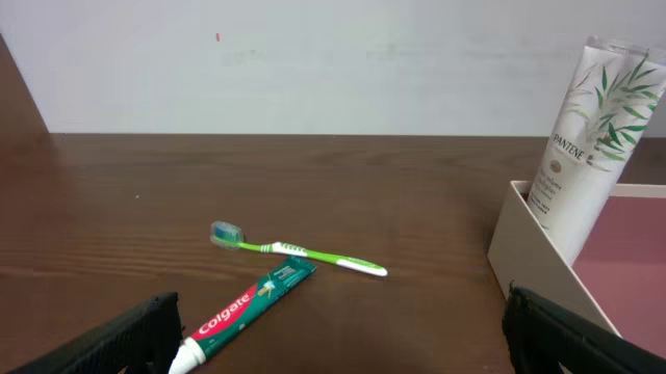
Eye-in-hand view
Question: Moving a pointer leftward across the image, is the toothpaste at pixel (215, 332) reached after the tube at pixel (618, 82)?
Answer: yes

Question: If this photo were flipped left-to-right, on which side would the toothpaste appear, left or right?
Answer: right

Question: Where would the tube land, bottom or top, once the image is given a quarter-turn counterclockwise?
Answer: top

